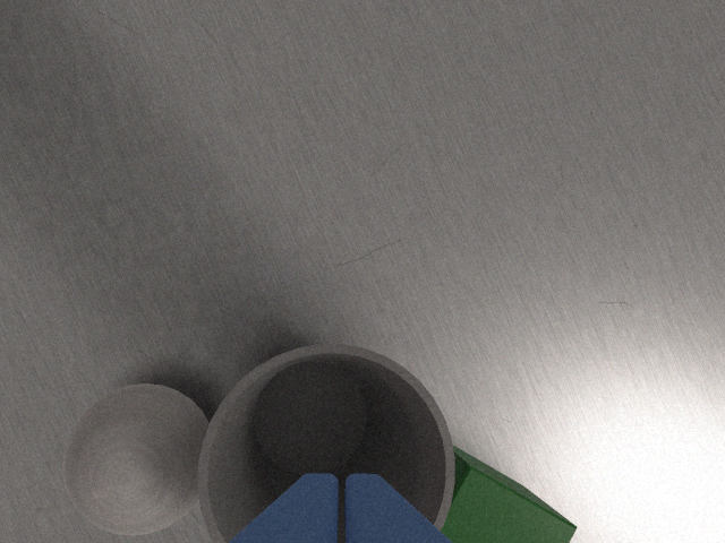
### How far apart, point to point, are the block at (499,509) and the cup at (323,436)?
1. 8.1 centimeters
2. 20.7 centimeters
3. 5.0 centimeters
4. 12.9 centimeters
1

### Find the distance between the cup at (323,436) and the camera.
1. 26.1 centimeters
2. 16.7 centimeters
1

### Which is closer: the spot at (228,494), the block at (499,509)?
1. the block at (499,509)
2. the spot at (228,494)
2

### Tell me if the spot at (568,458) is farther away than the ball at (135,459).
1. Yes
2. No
1

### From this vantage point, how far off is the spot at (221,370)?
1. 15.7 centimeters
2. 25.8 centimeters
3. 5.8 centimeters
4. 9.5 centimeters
2

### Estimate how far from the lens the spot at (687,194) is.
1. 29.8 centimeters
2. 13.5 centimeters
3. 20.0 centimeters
1

